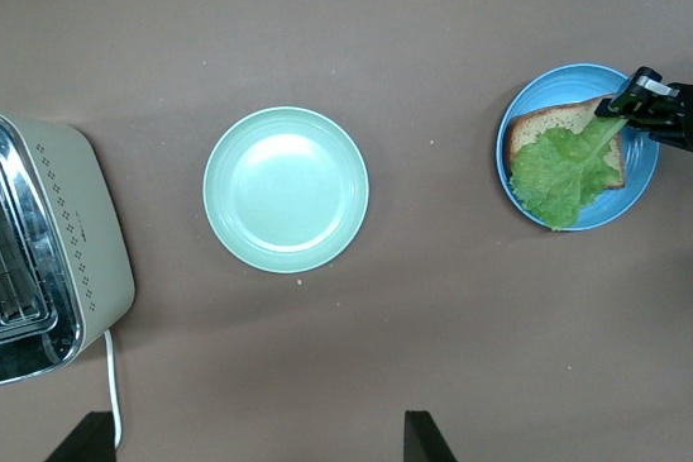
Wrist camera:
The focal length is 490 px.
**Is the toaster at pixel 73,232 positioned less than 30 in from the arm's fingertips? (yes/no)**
Yes

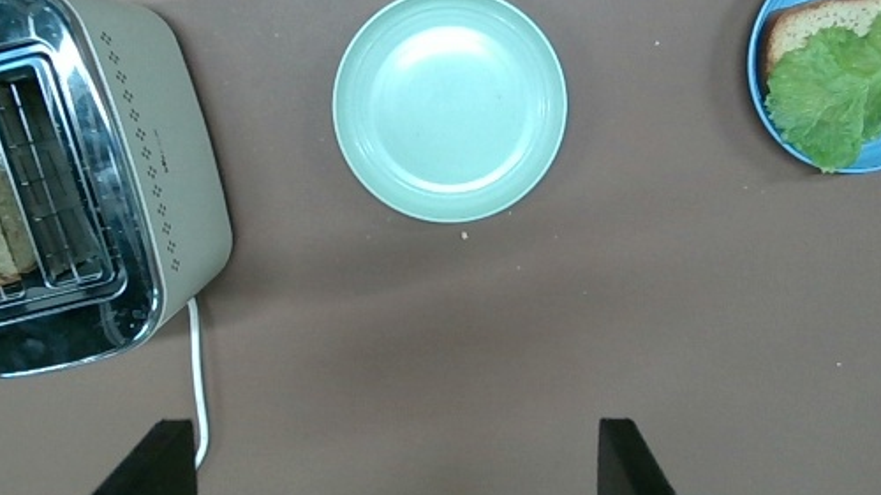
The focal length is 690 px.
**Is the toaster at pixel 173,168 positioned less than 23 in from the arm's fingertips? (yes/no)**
Yes

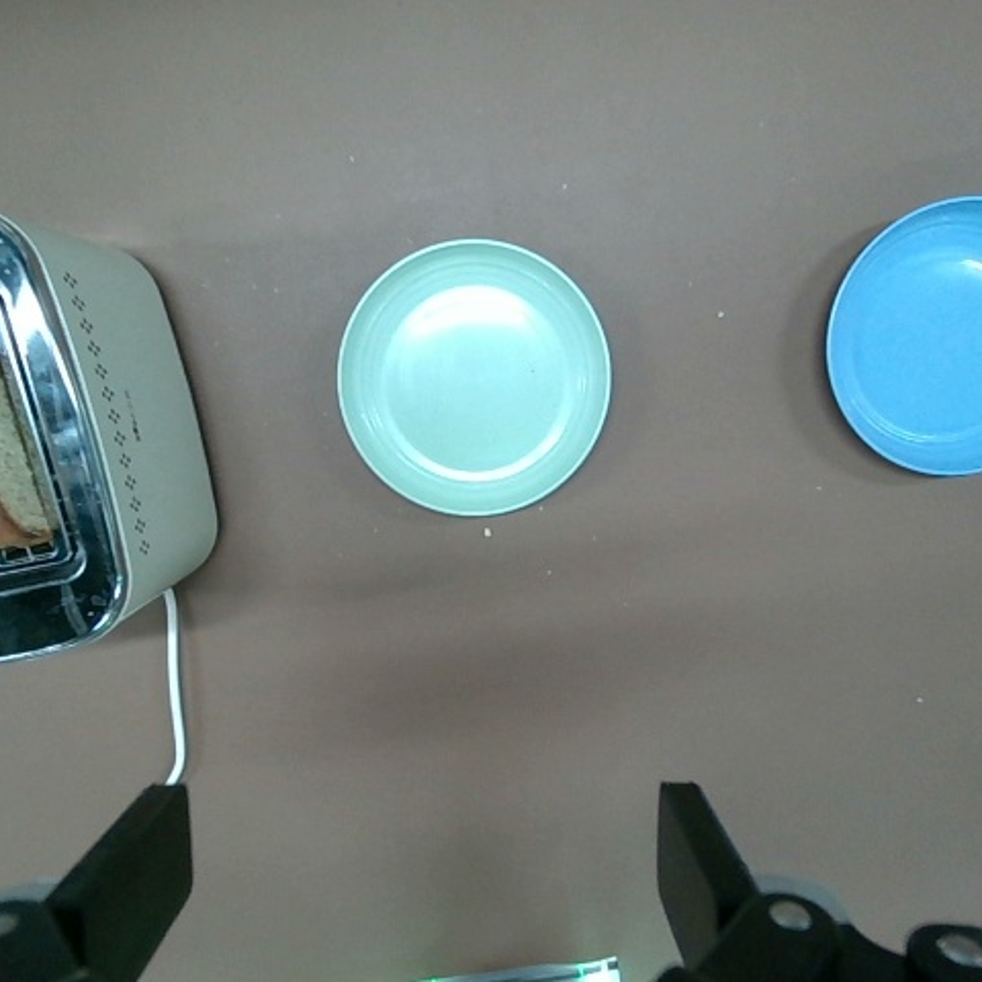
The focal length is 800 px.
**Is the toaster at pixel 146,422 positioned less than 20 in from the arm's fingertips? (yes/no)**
Yes

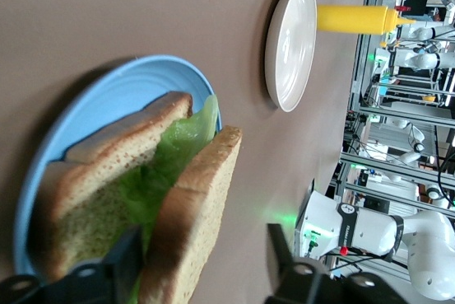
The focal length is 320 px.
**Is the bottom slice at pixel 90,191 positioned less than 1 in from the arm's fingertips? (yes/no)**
No

